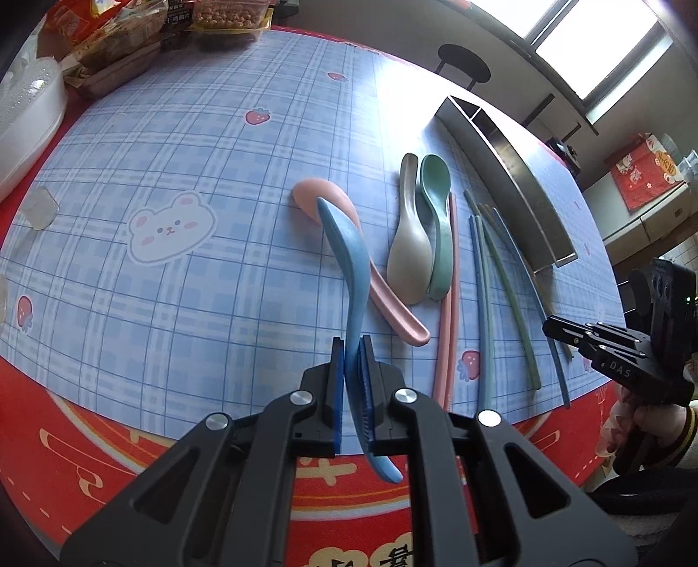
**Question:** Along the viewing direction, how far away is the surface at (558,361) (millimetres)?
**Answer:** 210

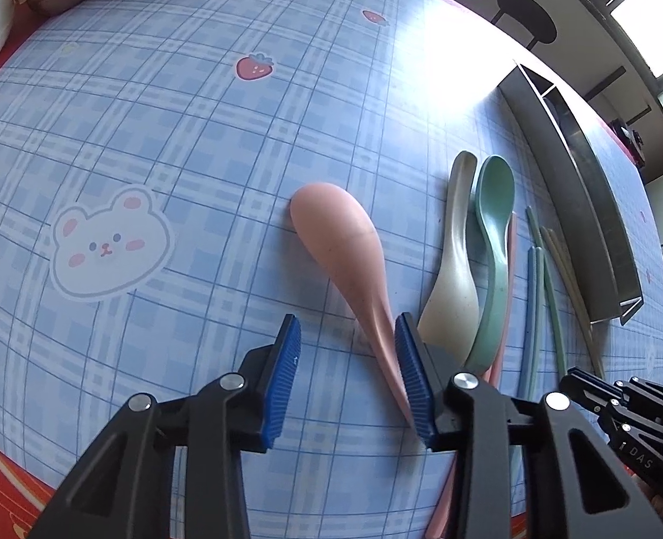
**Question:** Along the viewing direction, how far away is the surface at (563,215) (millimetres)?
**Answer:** 229

